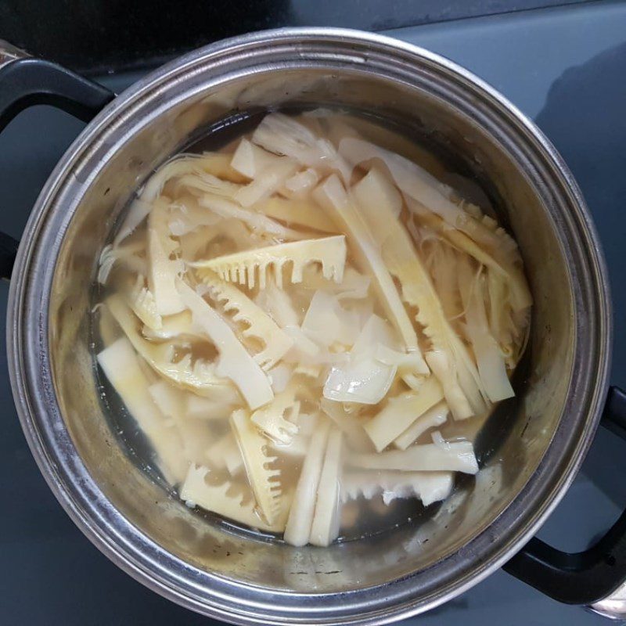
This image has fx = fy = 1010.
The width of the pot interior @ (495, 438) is 20.1 cm.
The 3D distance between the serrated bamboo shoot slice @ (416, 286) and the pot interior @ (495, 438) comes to 7.0 cm.
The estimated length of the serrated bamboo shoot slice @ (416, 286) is 10.2 cm.
